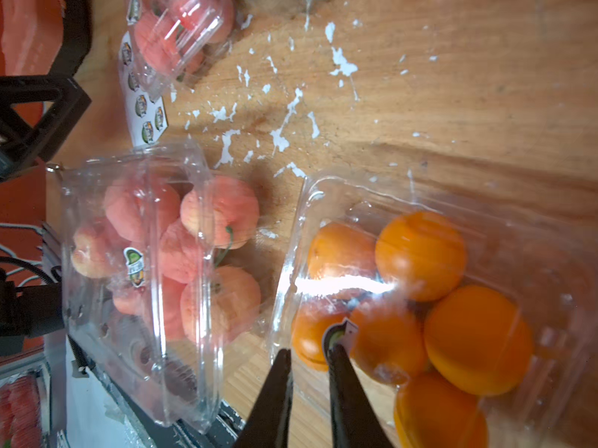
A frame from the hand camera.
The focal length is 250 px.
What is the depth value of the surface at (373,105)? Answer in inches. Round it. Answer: approximately 5 in
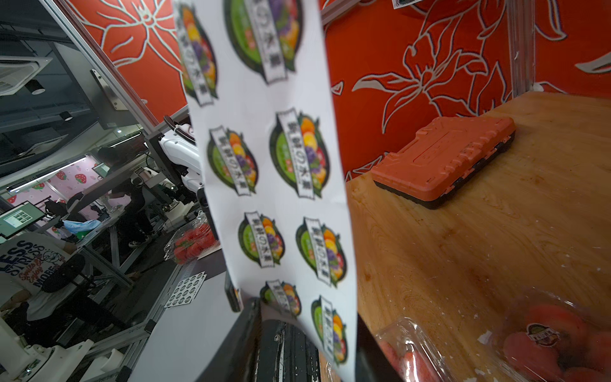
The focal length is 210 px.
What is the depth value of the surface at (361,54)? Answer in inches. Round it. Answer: approximately 24 in
